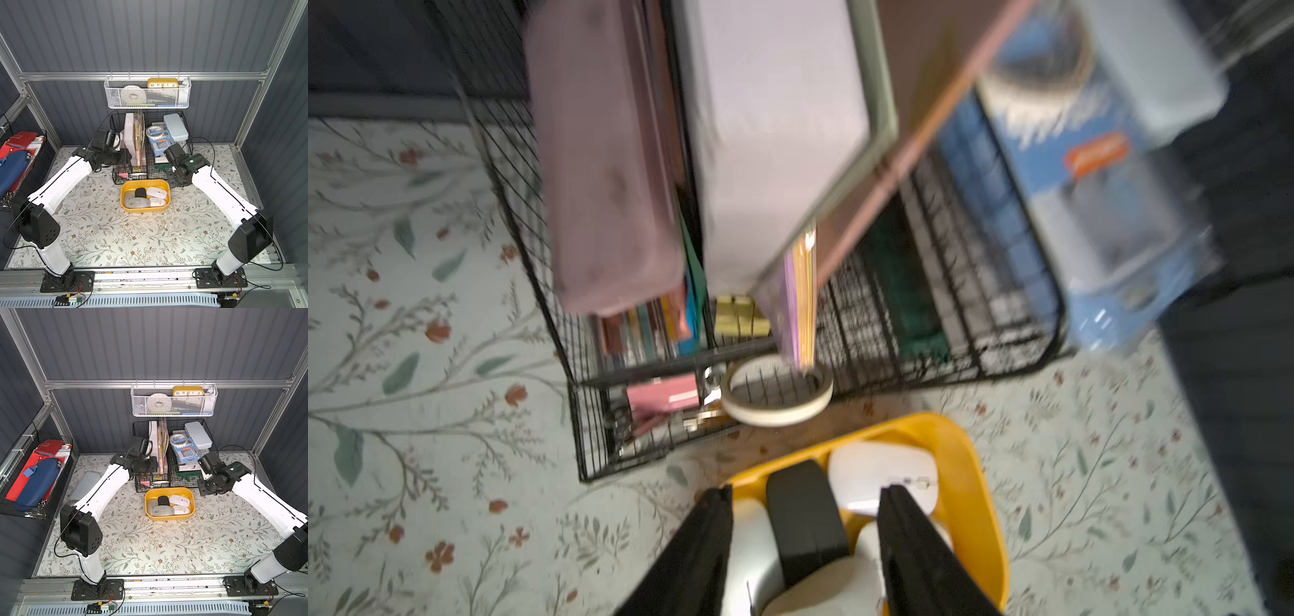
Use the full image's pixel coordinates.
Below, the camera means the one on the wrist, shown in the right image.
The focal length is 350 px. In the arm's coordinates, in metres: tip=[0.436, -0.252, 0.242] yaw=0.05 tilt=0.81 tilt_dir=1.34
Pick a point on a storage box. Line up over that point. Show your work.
Storage box: pixel (978, 497)
Going straight down, the gripper lands at: (729, 448)
Gap right in the picture ≈ 0.206 m
Gap up in the picture ≈ -0.038 m
Picture right, in the arm's axes = (cos(yaw), sin(yaw)) = (cos(0.05), sin(0.05)) = (0.999, 0.050)
Picture up, in the arm's axes = (-sin(yaw), cos(yaw)) = (-0.050, 0.999)
Move = gap right · picture right + gap up · picture up = 0.206 · (0.999, 0.050) + (-0.038) · (-0.050, 0.999) = (0.208, -0.028) m
Goal = tip + move = (0.436, -0.252) + (0.208, -0.028) = (0.644, -0.280) m
Distance to move = √(0.208² + (-0.028)²) = 0.210 m
Already lined up (within 0.02 m)? 0.210 ≥ 0.02, so no
